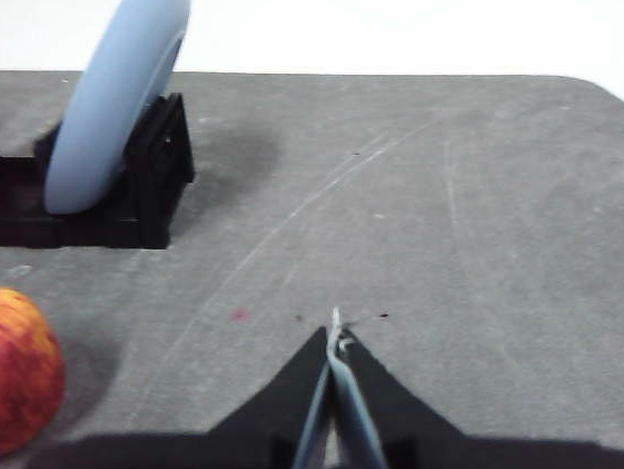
Range to the blue plate (millimetres)? No need to be exact. Write numbers in words.
=> two hundred eighty-five millimetres
Where in the image can you see an apple?
=> (7,374)
